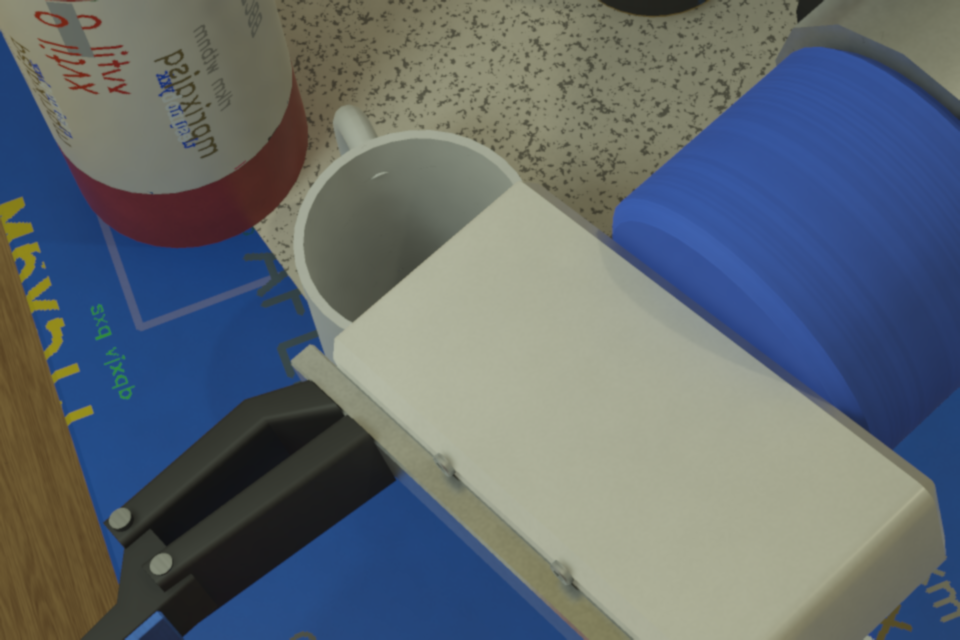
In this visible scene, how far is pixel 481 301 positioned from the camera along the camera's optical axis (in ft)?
1.308

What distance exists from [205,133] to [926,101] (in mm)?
356

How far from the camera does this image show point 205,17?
635 millimetres

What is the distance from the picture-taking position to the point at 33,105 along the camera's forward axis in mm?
776

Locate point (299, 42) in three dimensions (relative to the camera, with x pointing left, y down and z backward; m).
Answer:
(0.068, -0.105, -0.780)

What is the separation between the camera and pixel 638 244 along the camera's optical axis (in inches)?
15.41

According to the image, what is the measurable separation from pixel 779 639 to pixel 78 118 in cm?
39.3

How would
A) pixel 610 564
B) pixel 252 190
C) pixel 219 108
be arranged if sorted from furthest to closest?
pixel 252 190 > pixel 219 108 > pixel 610 564

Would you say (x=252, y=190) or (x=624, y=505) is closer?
(x=624, y=505)

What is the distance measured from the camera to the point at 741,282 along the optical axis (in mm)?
363

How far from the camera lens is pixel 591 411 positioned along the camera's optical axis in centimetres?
37.7

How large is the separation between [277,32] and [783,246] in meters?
0.365

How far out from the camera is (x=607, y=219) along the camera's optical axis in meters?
0.737

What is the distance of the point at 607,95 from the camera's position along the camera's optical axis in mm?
760

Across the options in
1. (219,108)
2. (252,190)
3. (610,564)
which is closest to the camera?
(610,564)

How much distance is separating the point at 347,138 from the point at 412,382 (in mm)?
276

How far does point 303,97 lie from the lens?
2.522 feet

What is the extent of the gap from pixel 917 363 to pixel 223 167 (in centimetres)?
37.8

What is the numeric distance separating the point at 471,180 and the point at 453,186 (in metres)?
0.010

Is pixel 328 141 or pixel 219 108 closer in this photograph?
pixel 219 108

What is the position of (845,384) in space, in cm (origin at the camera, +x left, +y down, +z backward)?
(-6.5, 1.1, -36.3)

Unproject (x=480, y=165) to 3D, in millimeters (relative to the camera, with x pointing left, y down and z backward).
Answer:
(0, -48, -640)
